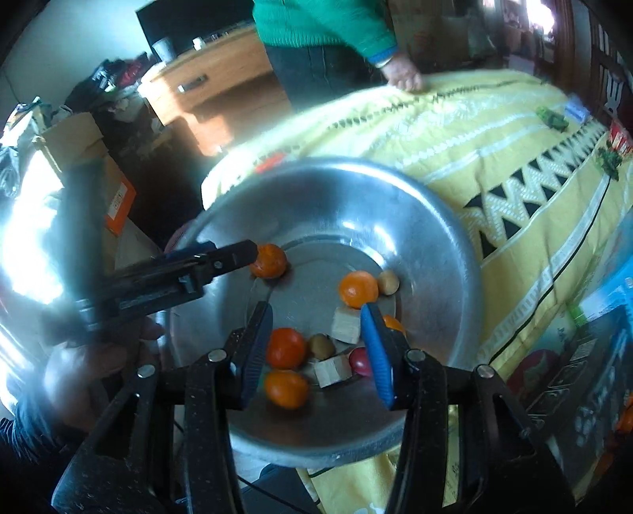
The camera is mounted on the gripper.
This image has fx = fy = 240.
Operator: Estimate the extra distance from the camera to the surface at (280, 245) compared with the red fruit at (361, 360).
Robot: 0.10m
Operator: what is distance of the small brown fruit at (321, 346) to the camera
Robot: 0.21m
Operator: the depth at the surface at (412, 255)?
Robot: 0.23m
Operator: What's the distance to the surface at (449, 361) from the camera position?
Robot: 0.13m
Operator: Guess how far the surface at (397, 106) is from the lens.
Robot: 0.45m
